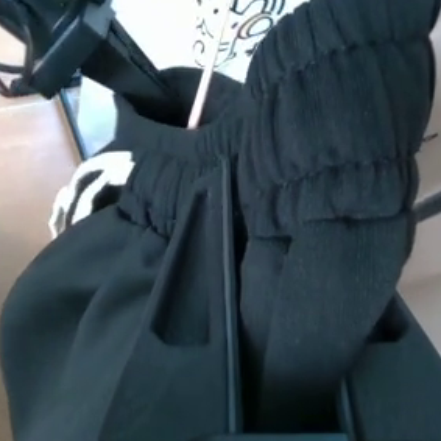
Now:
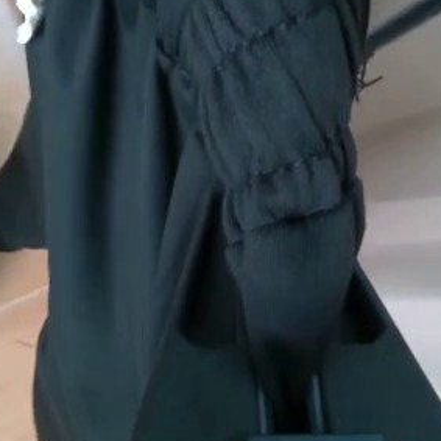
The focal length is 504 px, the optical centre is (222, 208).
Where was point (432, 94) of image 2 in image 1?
out of view
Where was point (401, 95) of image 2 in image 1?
[426, 254]
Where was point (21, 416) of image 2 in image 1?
out of view
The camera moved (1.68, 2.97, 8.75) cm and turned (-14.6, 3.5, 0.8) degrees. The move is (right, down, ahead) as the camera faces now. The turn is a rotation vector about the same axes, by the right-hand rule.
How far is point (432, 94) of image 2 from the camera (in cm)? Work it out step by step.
Match in image 1: out of view, so can't triangulate
Depth ~ 72.5 cm
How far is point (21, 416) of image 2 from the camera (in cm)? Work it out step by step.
Match in image 1: out of view, so can't triangulate
Depth ~ 104.5 cm
